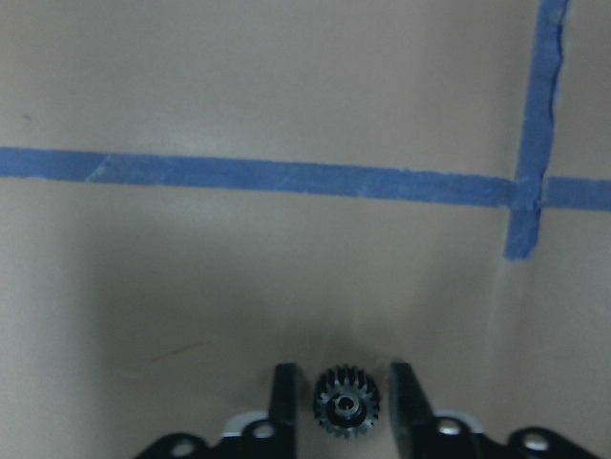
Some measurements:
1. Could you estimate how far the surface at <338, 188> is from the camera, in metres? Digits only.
0.143
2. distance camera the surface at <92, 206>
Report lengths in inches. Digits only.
5.9
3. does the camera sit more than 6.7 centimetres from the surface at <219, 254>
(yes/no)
yes
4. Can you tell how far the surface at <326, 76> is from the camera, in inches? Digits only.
5.4
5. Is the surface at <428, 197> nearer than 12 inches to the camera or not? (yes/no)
yes
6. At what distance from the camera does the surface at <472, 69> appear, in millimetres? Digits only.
135
